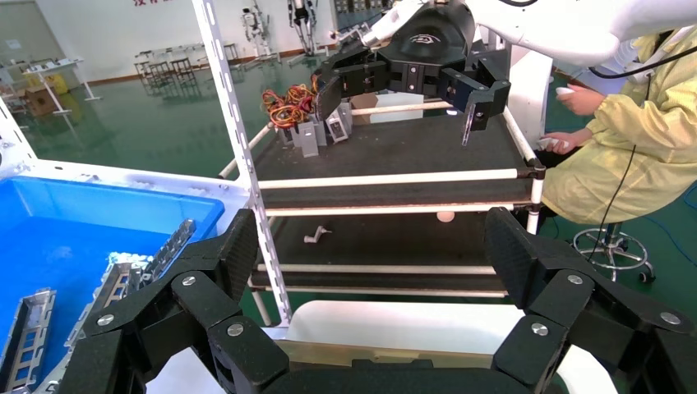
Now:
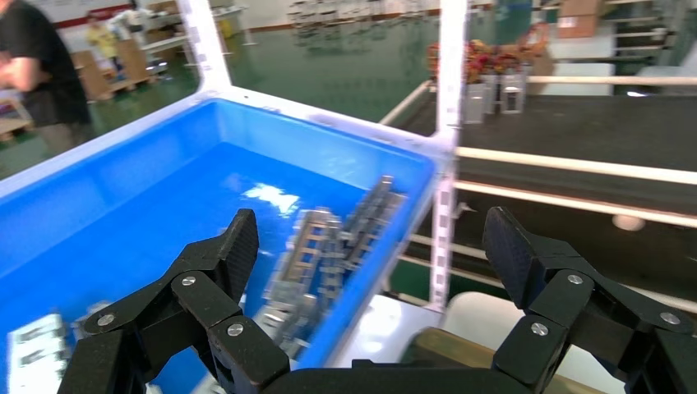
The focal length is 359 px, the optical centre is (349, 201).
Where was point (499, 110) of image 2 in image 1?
[331, 141]
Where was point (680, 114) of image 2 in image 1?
[458, 129]
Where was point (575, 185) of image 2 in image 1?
[389, 196]
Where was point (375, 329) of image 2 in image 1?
hidden
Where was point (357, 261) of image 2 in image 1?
hidden
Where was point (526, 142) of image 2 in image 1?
[352, 166]
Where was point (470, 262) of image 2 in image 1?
[331, 277]
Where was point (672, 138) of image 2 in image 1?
[452, 148]
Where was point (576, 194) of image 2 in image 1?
[390, 202]
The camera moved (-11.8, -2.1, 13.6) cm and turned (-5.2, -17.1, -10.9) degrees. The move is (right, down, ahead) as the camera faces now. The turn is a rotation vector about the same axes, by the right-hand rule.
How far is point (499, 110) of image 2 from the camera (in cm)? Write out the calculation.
Same point in image 1: (331, 141)
Lens distortion: small
Without the rotation = (331, 141) rotated by (5.2, 17.1, 10.9) degrees = (456, 112)
Shift in x = 456 − 499 = -43 px
Pixels from centre = 456 − 349 = 107 px
Depth = (focal length × move right − pixels from centre × move ahead) / shift = (359 × (-11.8) − 107 × 13.6) / (-43) = (-4236.2 − 1455.2) / (-43) = -5691.4 / (-43) = 132.4 cm
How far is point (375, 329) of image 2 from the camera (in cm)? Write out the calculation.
Same point in image 1: hidden, so can't triangulate
Depth by eye ≈ 71.9 cm
